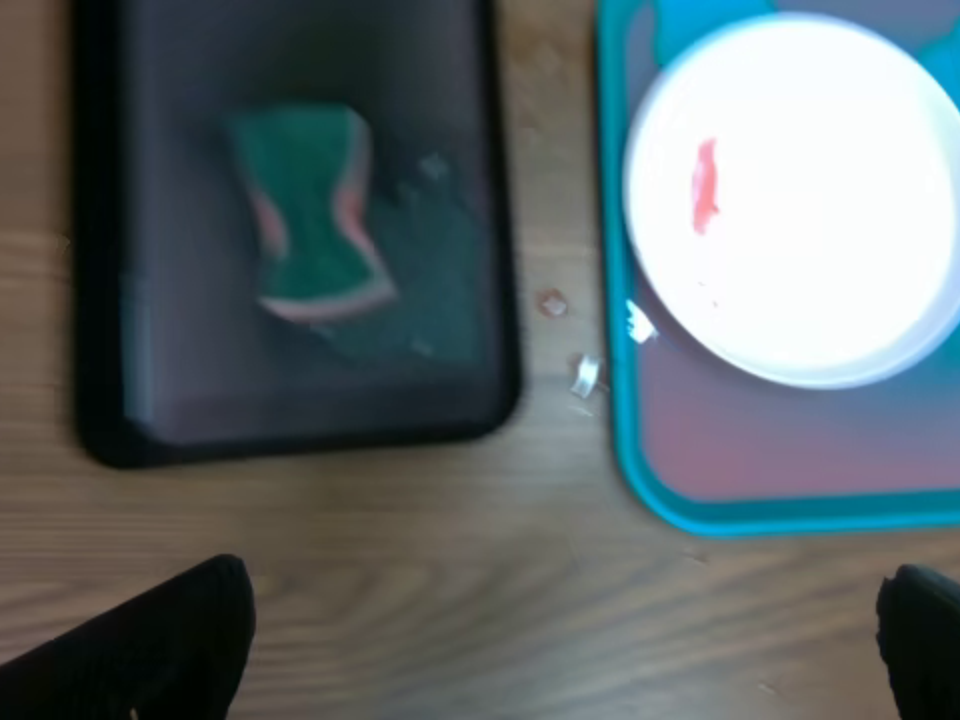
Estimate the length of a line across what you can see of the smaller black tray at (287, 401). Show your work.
Physical span: about 20.5 cm
Opposite edges: (72, 234), (512, 231)
Span in pixels = sqrt((512 - 72)^2 + (234 - 231)^2) = 440 px
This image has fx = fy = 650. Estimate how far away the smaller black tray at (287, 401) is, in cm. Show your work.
Depth = focal length * physical span / span in pixels = 650 * 20.5 / 440 = 30.3 cm
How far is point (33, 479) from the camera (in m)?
0.290
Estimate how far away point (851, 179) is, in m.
0.343
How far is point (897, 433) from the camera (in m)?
0.336
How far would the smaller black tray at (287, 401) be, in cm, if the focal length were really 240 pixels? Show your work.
Depth = focal length * physical span / span in pixels = 240 * 20.5 / 440 = 11.2 cm
